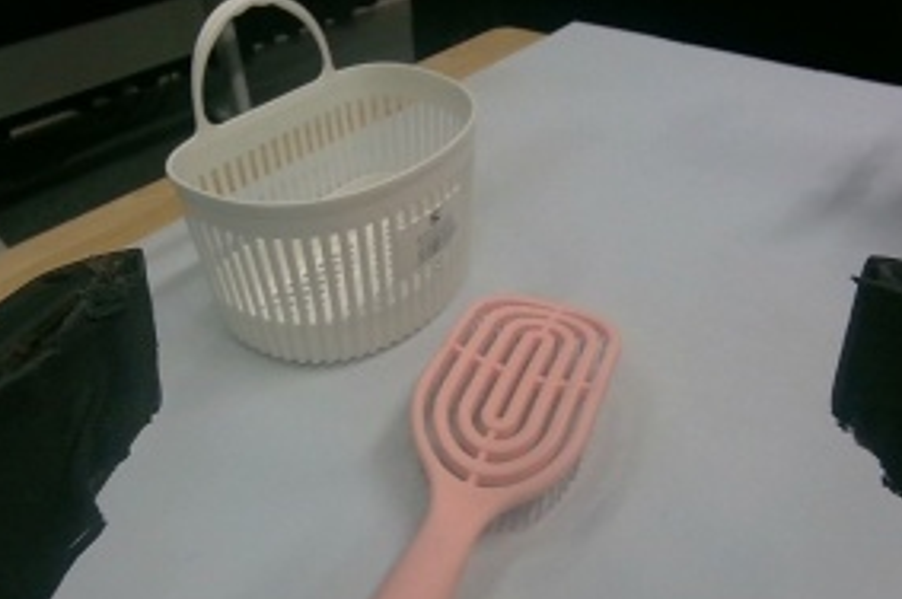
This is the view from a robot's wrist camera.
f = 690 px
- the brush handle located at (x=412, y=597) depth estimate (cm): 22
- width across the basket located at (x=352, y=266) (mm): 150
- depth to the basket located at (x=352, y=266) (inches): 12
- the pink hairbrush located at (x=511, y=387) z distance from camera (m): 0.29
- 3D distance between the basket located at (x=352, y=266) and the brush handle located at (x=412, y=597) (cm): 14
